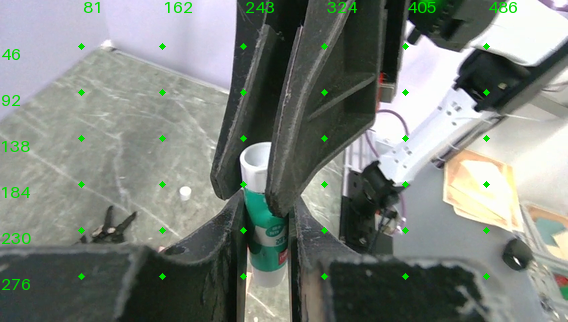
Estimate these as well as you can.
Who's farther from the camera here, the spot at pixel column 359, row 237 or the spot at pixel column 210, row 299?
The spot at pixel column 359, row 237
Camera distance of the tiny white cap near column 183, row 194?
55.0 cm
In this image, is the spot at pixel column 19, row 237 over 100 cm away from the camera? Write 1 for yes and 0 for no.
0
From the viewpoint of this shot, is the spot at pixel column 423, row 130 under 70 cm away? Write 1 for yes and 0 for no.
1
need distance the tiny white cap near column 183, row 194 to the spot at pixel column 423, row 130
44.7 cm
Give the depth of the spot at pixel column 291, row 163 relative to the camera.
10.2 cm
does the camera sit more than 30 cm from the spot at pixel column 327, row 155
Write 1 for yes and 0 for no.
0
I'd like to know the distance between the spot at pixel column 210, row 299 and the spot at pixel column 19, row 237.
55.2 cm
